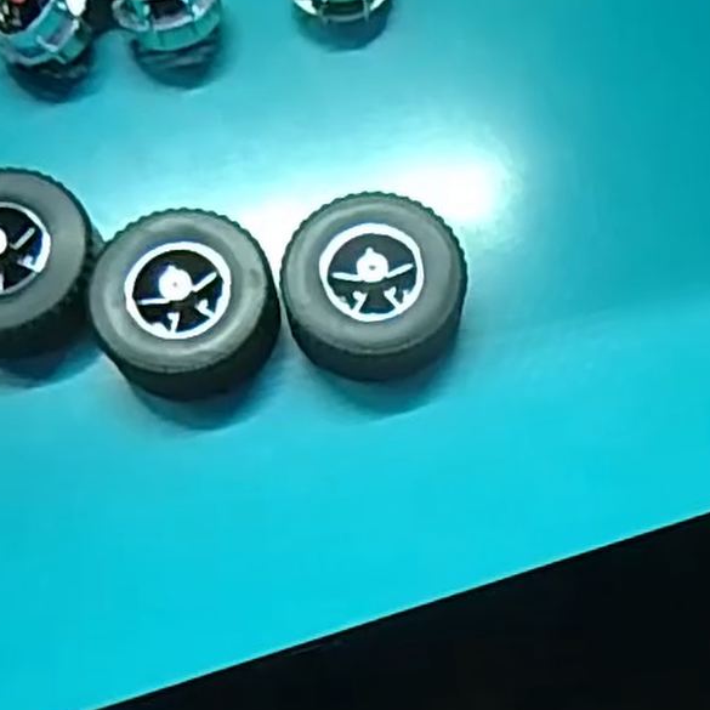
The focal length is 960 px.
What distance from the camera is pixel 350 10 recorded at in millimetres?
229

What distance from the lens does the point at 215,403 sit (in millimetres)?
208

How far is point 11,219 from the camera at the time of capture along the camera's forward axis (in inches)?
8.15

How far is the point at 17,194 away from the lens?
0.208 metres

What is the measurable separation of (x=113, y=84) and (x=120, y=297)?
0.068 m

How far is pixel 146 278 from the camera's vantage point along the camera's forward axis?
0.201m

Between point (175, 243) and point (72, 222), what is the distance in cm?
2.2

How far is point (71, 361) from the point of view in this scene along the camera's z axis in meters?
0.208

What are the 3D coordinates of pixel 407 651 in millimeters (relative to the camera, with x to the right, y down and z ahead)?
(41, 232, 745)

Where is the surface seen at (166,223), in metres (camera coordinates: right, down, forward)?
(-0.039, -0.027, 0.204)

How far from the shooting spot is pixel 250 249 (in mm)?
201

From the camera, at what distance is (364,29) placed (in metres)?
0.241

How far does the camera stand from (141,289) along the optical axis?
20.0 centimetres

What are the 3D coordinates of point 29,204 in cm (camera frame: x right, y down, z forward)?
(-6.9, -3.2, 20.8)
